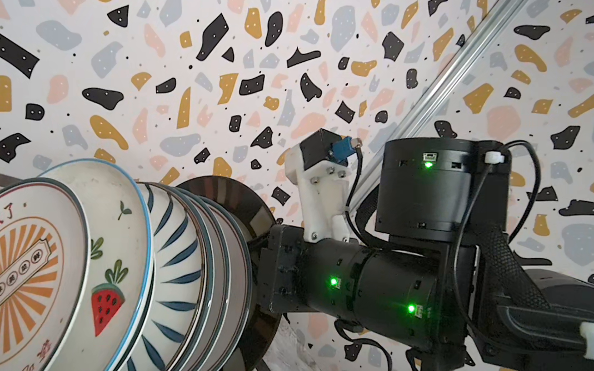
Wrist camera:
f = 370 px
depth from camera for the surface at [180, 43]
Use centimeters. 47.9 cm, roughly.
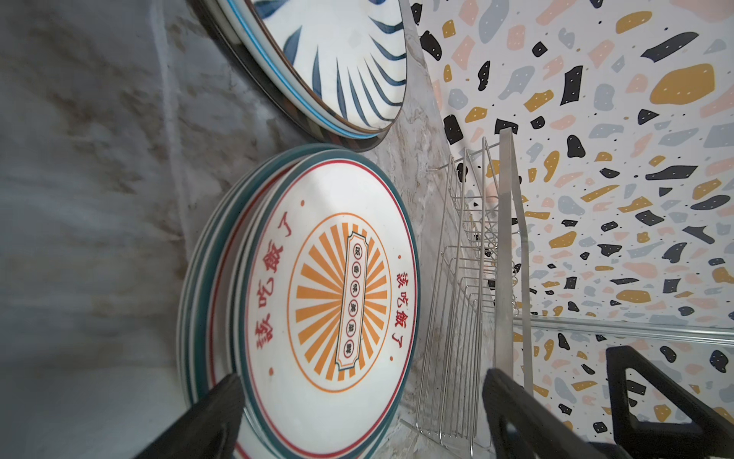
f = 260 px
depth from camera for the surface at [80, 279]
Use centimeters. 9.8 cm, roughly.
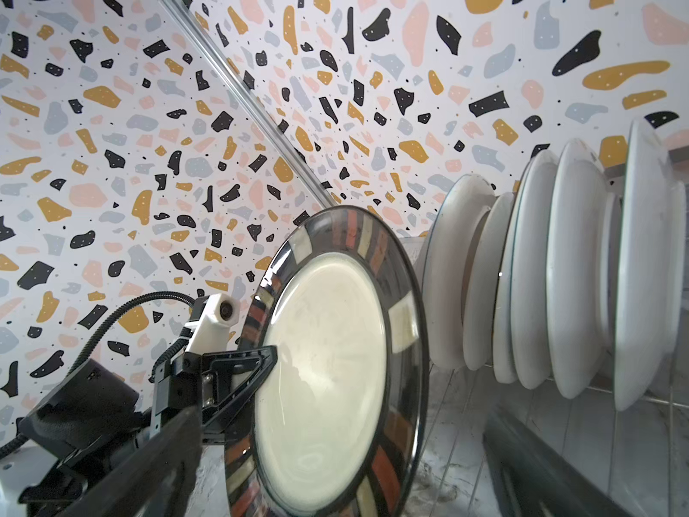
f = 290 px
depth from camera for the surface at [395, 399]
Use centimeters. 13.4 cm, roughly.
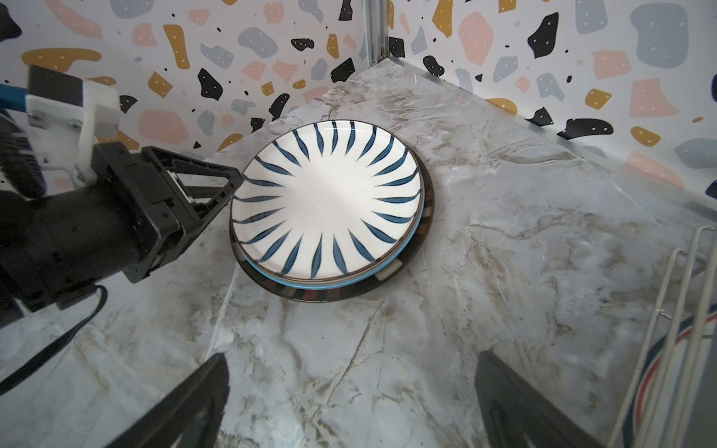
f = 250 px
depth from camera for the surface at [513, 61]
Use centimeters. 34.5 cm, roughly.
